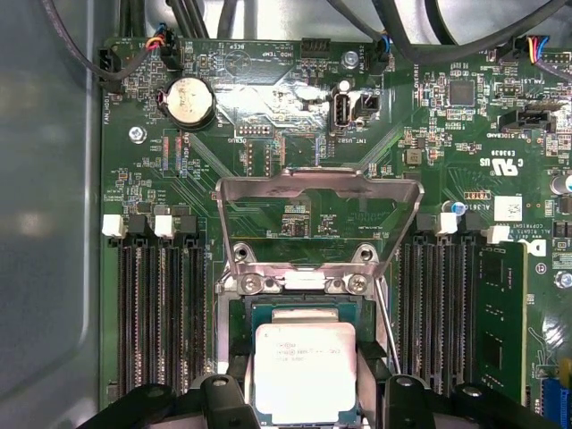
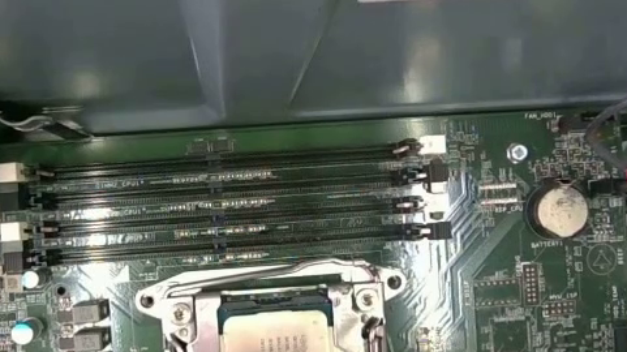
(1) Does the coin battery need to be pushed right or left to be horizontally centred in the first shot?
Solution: right
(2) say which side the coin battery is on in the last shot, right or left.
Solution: right
